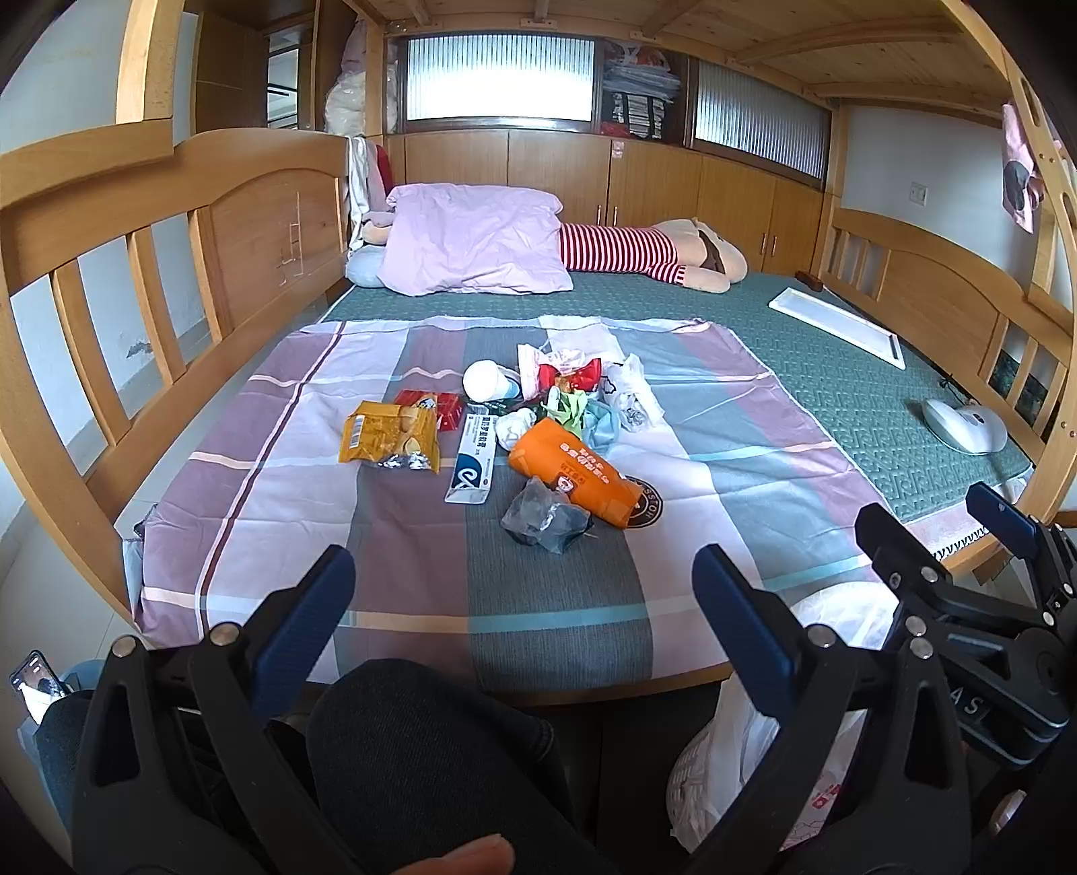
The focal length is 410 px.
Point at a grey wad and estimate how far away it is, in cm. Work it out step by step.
Pixel: (546, 517)
Endpoints: (512, 499), (573, 540)
Size in the image = √((573 − 512)² + (540 − 499)²) = 73 px
Physical size ≈ 6.8 cm
Distance from the camera = focal length × physical size / size in the image = 410 × 6.8 / 73 = 38.2 cm
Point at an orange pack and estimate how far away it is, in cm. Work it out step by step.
Pixel: (573, 471)
Endpoints: (521, 436), (636, 511)
Size in the image = √((636 − 521)² + (511 − 436)²) = 137 px
Physical size ≈ 14.1 cm
Distance from the camera = focal length × physical size / size in the image = 410 × 14.1 / 137 = 42.2 cm
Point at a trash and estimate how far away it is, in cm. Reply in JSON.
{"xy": [533, 438], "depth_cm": 43.0}
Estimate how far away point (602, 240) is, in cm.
114.4
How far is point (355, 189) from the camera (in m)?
1.016
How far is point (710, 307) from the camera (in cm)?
100.9
